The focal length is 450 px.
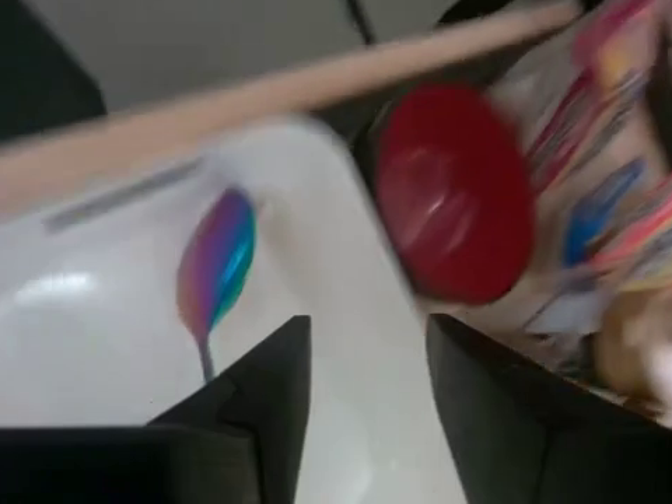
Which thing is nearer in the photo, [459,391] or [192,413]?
[192,413]

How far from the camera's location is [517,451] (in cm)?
6.6

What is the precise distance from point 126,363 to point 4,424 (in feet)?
0.15

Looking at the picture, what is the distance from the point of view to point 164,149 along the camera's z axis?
0.21 meters

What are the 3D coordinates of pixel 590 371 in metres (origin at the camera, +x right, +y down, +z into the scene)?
(0.127, 0.060, 0.226)

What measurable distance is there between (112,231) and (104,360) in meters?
0.05

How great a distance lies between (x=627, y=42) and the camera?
0.29 m

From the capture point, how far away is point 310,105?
252 mm

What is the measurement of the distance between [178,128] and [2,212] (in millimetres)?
82

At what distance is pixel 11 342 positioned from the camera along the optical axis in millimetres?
170

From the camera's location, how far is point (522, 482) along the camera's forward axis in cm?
6.5

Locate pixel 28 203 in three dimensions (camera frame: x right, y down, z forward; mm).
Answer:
(-125, -20, 183)

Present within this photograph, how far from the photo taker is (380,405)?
22.7 cm

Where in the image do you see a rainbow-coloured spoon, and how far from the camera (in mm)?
[217, 268], 190 mm

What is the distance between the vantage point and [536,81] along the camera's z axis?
32.9 cm

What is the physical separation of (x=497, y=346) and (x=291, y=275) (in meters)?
0.15

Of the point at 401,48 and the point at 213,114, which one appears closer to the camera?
the point at 213,114

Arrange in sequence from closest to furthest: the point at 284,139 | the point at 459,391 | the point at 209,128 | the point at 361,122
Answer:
the point at 459,391
the point at 284,139
the point at 209,128
the point at 361,122
